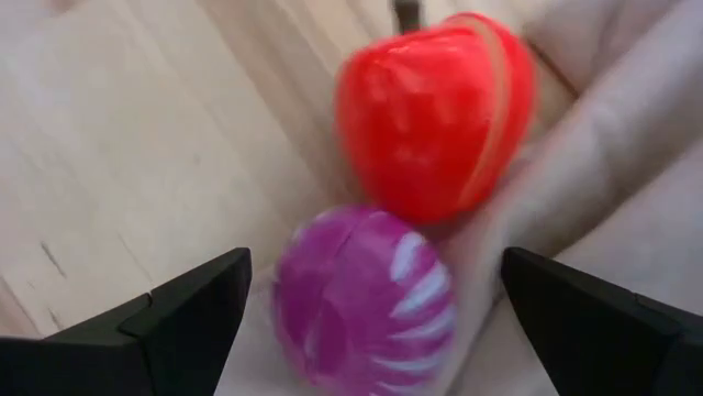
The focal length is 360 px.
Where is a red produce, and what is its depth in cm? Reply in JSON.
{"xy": [434, 110], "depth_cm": 9.1}
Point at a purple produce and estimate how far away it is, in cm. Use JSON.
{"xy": [357, 297], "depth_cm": 8.6}
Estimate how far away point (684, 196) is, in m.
0.096
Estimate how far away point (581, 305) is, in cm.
7.7
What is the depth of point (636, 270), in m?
0.100
